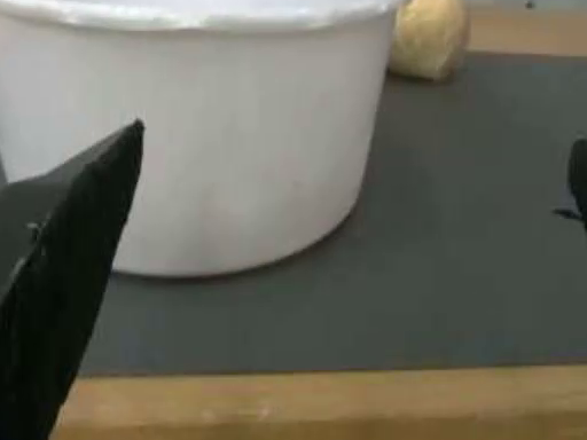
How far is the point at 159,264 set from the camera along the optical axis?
227 mm

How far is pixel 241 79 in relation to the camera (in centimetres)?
19.4

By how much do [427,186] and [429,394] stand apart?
13.4cm

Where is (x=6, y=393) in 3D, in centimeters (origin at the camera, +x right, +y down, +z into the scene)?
(-4.0, 1.8, 7.9)

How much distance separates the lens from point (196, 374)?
0.201 m

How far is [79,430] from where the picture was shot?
18.7 cm

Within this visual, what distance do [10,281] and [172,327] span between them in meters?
0.140

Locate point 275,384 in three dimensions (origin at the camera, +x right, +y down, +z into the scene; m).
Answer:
(-0.006, 0.043, 0.200)

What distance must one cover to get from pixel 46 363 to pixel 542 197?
28.7 centimetres

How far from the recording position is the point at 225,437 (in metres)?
0.192

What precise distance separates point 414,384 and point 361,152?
95 millimetres

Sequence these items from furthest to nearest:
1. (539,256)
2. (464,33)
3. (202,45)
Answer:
1. (464,33)
2. (539,256)
3. (202,45)

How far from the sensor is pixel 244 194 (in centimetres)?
22.0

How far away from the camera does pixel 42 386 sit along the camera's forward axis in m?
0.089

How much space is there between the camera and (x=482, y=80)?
18.86 inches

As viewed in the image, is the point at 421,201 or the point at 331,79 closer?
the point at 331,79

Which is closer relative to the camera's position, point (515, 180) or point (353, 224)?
point (353, 224)

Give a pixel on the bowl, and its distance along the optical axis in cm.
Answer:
(186, 87), 19.1 cm
